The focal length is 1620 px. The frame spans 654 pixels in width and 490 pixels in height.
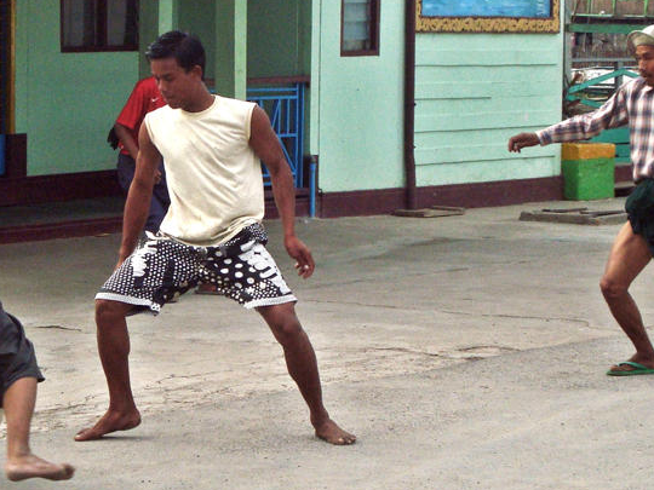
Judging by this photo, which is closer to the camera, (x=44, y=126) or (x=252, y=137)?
(x=252, y=137)

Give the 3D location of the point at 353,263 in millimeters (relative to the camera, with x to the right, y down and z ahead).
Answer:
(185, 130, 11579)

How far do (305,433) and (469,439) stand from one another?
0.63 metres

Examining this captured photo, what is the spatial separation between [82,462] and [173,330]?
2.90 metres

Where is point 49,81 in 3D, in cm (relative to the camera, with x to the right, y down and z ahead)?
(-234, -138, 1354)

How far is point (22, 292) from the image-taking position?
9.87 meters

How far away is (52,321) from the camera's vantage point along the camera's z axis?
8.92 metres

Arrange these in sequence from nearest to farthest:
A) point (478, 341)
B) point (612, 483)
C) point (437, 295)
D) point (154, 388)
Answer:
point (612, 483)
point (154, 388)
point (478, 341)
point (437, 295)

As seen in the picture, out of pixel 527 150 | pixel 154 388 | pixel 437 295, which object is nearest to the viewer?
pixel 154 388

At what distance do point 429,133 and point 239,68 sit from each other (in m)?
3.48

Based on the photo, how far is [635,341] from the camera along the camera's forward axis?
7.58m

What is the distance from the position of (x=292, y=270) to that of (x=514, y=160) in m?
5.62

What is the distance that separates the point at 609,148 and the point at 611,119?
9268 mm

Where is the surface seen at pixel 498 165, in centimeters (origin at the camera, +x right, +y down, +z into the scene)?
(168, -78, 1594)

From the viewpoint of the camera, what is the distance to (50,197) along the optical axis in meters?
13.7

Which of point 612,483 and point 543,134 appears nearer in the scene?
point 612,483

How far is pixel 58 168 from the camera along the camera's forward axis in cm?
1375

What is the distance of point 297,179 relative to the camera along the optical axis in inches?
555

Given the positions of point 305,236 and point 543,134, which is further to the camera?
point 305,236

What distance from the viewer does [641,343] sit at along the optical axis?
7572 millimetres

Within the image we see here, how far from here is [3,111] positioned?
13328 millimetres

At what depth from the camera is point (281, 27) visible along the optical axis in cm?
1416

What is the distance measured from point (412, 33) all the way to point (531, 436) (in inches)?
348
